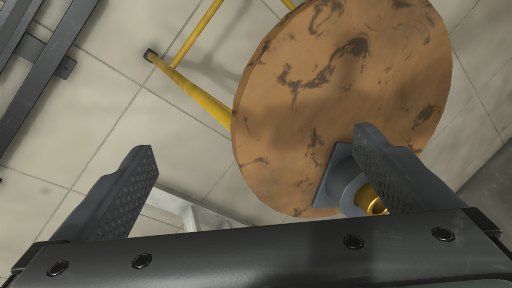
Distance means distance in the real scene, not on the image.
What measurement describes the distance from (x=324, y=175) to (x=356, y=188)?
0.048m

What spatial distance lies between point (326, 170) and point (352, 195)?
1.88 inches

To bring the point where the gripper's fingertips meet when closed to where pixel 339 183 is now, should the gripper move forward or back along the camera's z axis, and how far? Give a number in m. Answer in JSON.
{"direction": "forward", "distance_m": 0.222}

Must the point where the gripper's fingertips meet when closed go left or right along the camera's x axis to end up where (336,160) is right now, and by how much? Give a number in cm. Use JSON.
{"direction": "right", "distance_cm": 11.3}

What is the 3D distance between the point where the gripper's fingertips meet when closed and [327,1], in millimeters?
218

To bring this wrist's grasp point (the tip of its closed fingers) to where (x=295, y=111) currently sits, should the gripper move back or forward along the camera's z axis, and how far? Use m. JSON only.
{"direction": "forward", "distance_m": 0.187}

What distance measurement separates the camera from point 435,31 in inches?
14.47

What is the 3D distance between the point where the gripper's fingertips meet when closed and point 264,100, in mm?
175

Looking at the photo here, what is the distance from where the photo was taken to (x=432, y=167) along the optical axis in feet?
5.031

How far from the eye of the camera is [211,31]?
2.782 feet

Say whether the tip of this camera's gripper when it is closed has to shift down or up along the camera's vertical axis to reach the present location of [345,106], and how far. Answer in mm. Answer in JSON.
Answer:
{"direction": "up", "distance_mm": 51}

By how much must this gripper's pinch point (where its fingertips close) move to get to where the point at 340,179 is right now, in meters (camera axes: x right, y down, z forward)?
(0.114, 0.044, 0.223)

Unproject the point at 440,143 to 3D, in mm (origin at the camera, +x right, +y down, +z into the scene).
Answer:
(925, -3, 1462)

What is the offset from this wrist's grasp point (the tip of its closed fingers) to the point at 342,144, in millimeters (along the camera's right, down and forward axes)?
(118, -3, 229)

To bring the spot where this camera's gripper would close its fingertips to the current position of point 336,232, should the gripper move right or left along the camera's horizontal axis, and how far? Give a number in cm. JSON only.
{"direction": "right", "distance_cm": 2.1}

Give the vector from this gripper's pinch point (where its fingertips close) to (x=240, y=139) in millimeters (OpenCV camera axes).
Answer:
(-17, -8, 179)

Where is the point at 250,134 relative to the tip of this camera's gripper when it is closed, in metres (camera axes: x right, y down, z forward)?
(-0.005, -0.014, 0.181)

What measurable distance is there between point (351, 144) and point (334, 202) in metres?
0.083

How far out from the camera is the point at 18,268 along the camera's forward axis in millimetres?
85

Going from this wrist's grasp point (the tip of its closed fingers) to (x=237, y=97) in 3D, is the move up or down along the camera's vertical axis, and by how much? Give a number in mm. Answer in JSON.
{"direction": "up", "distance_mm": 56}
